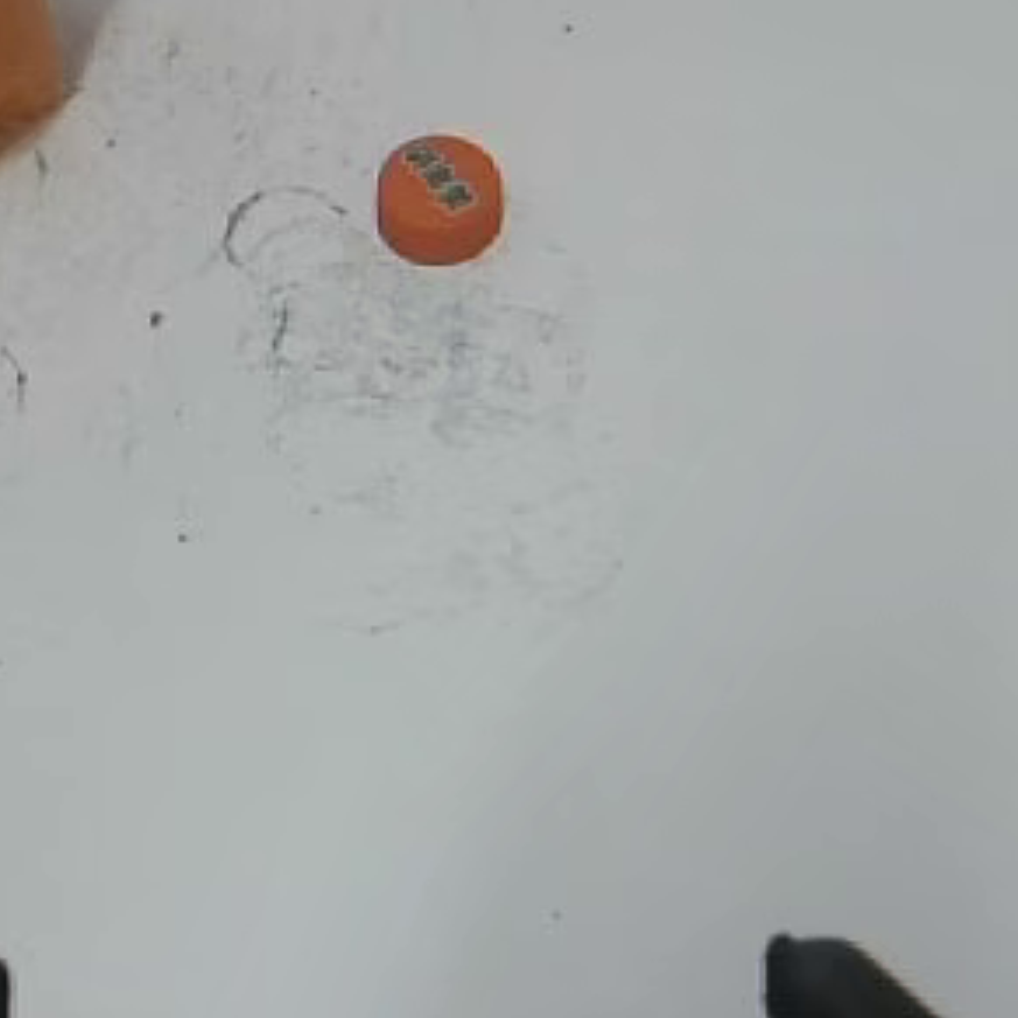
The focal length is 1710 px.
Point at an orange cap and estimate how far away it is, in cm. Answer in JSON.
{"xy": [442, 201], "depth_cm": 38.9}
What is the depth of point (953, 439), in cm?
37.3
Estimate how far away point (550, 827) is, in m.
0.336
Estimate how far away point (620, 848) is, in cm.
33.4
